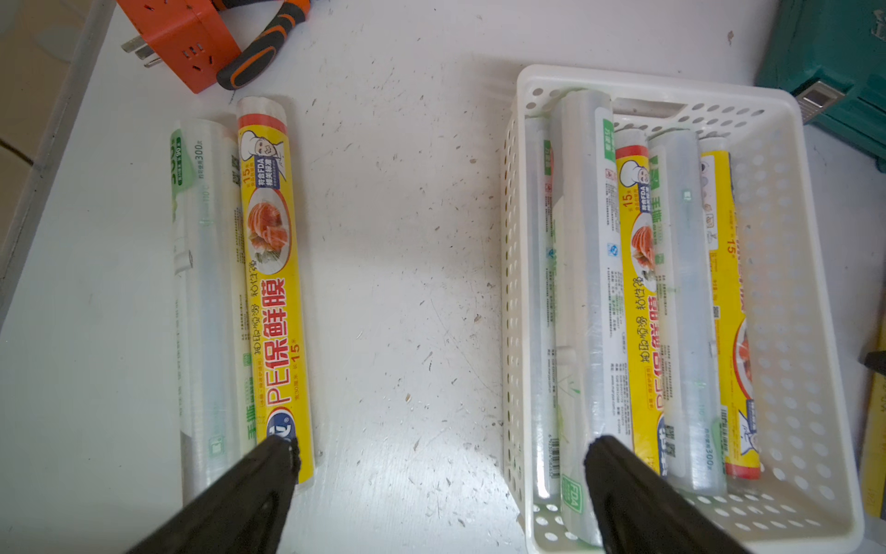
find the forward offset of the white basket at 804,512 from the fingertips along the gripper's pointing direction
73 millimeters.
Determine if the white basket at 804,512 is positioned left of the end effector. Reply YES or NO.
NO.
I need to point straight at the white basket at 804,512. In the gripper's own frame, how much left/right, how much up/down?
Right by 282 millimeters / down by 174 millimeters.
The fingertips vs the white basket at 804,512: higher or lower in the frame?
Higher.
